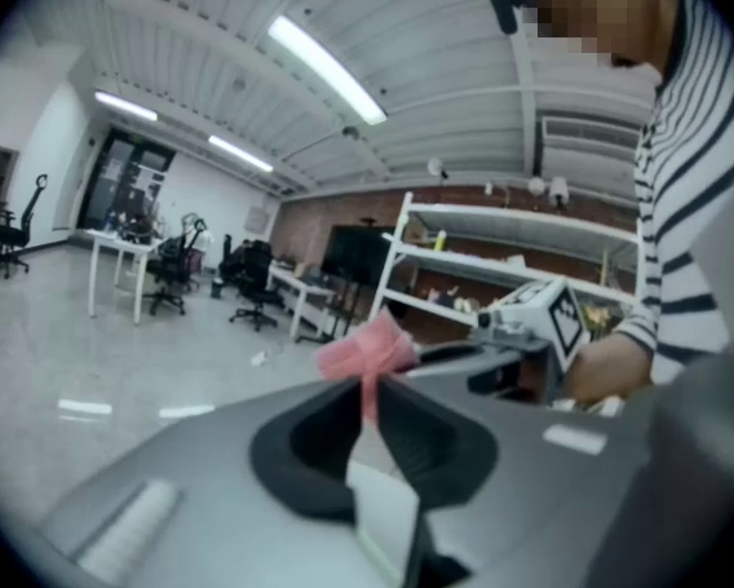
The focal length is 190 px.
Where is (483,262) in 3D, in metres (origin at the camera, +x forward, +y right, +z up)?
(1.276, 0.846, 0.216)

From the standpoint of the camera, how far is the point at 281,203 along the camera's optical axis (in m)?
4.59

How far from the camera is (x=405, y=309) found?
2051 mm

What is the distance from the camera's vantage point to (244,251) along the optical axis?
225.9 cm

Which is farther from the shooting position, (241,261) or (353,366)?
(241,261)

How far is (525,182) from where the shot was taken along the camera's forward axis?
4.832ft

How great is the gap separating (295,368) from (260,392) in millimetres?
529

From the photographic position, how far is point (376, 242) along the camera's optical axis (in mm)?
2109

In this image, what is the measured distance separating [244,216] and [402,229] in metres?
4.29

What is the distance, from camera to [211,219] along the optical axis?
353.4 cm

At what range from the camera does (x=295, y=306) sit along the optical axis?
361.3 cm

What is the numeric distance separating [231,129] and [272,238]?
2.65 m

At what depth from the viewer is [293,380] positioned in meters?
1.64

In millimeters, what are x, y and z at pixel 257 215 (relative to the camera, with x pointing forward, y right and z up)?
(4291, -2757, 1960)

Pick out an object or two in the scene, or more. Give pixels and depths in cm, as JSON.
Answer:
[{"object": "cloth", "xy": [367, 361], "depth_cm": 13.9}]

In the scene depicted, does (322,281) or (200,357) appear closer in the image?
(200,357)

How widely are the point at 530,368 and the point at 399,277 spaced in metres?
2.13
